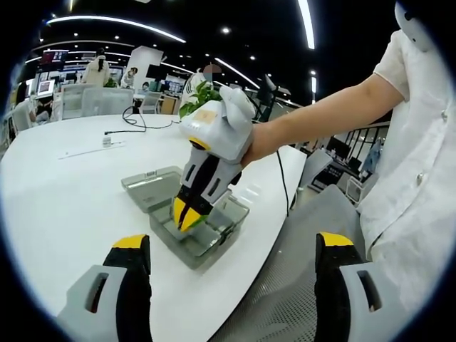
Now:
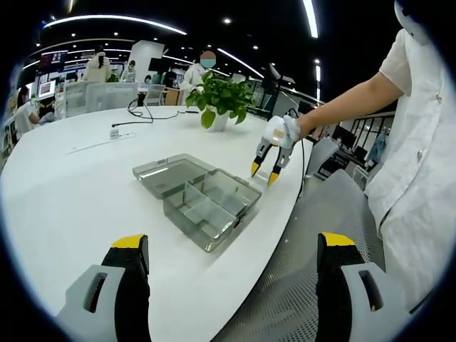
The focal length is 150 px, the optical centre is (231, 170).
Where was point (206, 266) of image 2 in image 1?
[191, 283]
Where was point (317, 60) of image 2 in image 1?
[313, 72]
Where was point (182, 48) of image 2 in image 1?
[181, 56]
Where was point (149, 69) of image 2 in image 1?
[147, 76]
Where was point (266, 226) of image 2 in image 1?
[254, 242]
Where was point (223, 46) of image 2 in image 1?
[220, 56]
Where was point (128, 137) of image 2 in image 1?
[120, 146]
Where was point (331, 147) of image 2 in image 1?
[325, 159]
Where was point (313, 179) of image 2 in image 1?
[307, 191]
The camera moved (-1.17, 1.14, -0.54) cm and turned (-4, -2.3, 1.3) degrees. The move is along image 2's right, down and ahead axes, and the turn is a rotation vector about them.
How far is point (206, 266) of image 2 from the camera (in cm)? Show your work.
In image 1: (191, 283)
Lens distortion: too large to triangulate
Depth by eye: about 18.6 cm
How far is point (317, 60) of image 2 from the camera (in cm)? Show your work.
In image 1: (313, 72)
Lens distortion: too large to triangulate
Depth by eye: about 296.3 cm
